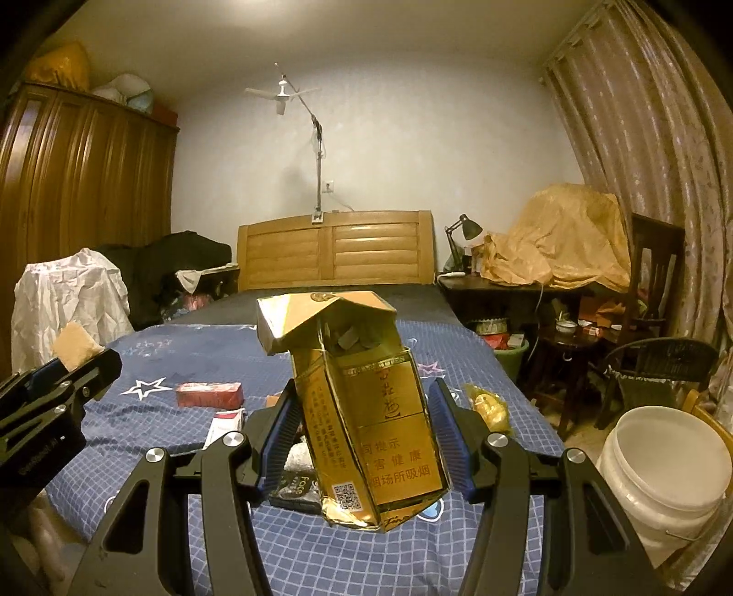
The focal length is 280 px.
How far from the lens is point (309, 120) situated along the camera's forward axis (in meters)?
1.805

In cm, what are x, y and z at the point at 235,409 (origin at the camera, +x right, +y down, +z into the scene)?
(-23.4, 17.1, 44.4)

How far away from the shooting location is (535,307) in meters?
1.259

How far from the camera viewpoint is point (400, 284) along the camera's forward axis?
187.1cm

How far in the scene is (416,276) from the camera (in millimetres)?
1899

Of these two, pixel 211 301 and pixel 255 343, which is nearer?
pixel 255 343

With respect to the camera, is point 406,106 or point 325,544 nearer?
point 325,544

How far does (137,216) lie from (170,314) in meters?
1.056

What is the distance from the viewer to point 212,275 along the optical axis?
5.695 feet

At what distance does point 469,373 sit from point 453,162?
1786mm

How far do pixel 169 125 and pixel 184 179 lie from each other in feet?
2.145

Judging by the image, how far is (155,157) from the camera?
5.653ft

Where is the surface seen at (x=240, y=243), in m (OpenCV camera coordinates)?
(-1.009, -0.555, 2.039)

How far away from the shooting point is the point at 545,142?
5.271ft

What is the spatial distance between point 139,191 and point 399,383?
2.669m

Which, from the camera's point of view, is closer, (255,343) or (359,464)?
(359,464)

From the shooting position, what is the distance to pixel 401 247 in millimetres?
1893

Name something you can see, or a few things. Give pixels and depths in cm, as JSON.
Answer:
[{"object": "gold carton", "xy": [366, 404], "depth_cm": 11.2}]
